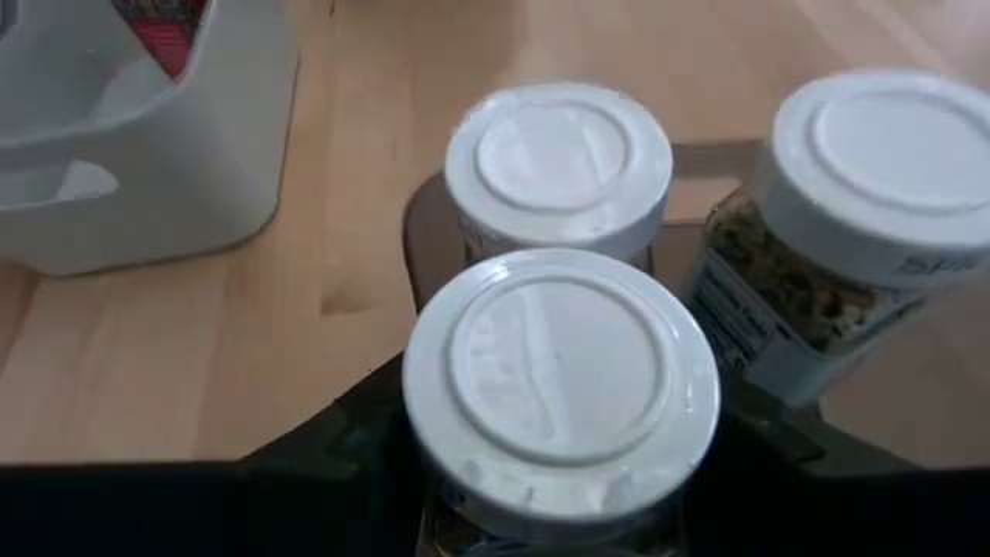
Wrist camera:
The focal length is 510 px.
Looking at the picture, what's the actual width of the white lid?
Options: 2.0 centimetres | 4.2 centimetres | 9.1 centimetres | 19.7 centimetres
4.2 centimetres

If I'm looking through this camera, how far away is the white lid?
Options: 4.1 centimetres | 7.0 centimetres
7.0 centimetres

